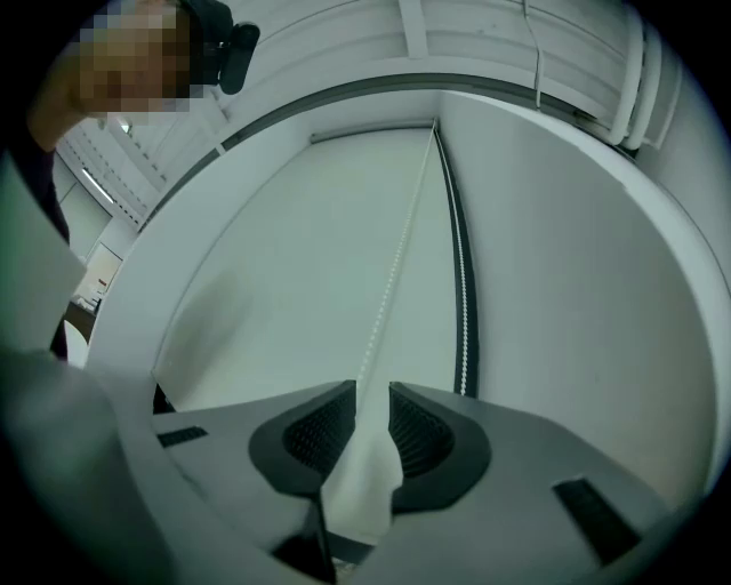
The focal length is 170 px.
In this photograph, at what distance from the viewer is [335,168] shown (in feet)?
1.824

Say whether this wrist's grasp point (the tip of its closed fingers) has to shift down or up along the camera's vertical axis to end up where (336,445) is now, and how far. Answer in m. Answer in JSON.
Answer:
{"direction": "down", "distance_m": 0.035}

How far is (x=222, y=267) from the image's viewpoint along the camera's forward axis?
40.0 cm

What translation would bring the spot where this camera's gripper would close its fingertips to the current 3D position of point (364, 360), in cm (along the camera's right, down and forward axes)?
(0.3, 4.2, 12.6)

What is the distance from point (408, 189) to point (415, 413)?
0.481 m

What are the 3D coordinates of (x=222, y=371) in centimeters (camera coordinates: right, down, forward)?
(-27.9, 15.1, 25.6)

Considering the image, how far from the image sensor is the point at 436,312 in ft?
0.816

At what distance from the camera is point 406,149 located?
1.842 ft

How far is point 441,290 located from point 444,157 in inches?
21.93

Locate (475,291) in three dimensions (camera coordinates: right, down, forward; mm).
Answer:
(178, -2, 256)

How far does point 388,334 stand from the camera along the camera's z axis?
0.245 m

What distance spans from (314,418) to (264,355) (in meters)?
0.254

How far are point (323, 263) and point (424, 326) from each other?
218mm

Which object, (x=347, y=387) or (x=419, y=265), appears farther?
(x=419, y=265)

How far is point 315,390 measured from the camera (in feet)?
0.276

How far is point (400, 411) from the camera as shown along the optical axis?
88mm

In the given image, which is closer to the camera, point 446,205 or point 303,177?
point 446,205

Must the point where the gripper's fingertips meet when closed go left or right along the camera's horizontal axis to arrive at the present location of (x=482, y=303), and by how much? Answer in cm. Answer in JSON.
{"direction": "right", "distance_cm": 18.2}

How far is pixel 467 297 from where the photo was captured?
0.257 m

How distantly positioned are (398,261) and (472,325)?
16.3 centimetres

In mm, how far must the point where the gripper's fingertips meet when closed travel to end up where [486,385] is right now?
188

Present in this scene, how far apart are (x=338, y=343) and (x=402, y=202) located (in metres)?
0.345

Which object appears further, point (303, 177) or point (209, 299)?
point (303, 177)

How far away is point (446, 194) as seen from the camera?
0.378 meters

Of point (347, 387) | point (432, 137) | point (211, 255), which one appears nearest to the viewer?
point (347, 387)

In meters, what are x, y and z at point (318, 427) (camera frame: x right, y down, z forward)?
(-0.022, 0.061, 0.065)

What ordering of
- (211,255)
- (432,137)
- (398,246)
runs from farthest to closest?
(432,137)
(211,255)
(398,246)
